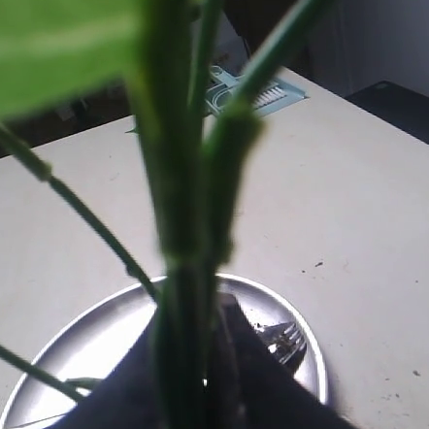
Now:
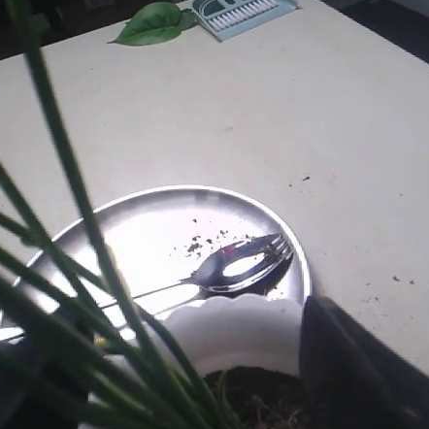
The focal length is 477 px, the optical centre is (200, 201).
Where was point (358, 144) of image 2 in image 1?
[370, 228]
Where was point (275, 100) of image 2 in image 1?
[285, 185]
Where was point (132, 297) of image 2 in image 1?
hidden
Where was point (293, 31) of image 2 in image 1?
[302, 119]
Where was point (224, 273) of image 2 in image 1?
hidden
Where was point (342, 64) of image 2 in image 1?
[350, 149]
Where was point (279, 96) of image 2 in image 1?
[289, 181]
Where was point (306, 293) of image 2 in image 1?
[320, 389]
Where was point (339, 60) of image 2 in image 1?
[347, 146]
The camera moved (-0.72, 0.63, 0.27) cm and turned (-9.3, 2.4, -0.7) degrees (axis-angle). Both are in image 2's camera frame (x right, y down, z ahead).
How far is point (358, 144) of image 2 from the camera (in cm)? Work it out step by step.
Match in image 1: (370, 228)
Lens distortion: small
Without the rotation = (370, 228) rotated by (9.3, -2.4, 0.7) degrees = (348, 152)
Shift in x = 348 - 358 = -10 px
Pixels from centre = 348 - 200 = 148 px
Depth = (focal length · move right - pixels from centre · move ahead) / shift = (477 · (-0.72) - 148 · 0.27) / (-10) = (-343.44 - 39.96) / (-10) = -383.4 / (-10) = 38.3 cm
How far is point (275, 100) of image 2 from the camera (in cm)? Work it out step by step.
Match in image 1: (285, 185)
Lens distortion: small
Without the rotation = (285, 185) rotated by (9.3, -2.4, 0.7) degrees = (267, 108)
Shift in x = 267 - 275 = -8 px, too small to triangulate
Estimated depth ≈ 47.4 cm
